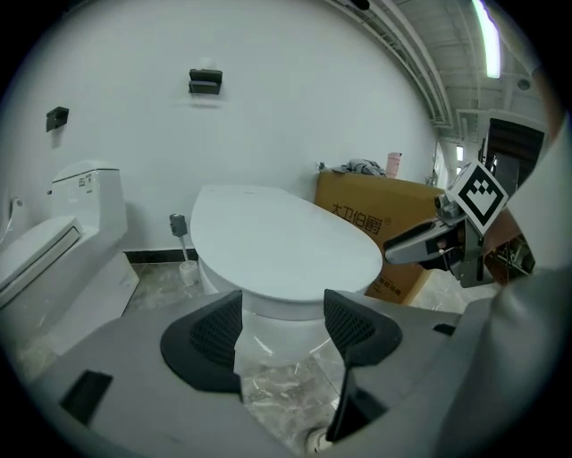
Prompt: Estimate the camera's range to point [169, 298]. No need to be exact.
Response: 51 cm.

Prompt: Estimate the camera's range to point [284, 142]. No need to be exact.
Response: 77 cm.

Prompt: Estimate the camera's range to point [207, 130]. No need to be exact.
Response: 58 cm.

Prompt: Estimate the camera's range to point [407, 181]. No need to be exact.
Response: 43 cm.

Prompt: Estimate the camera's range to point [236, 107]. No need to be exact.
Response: 58 cm.

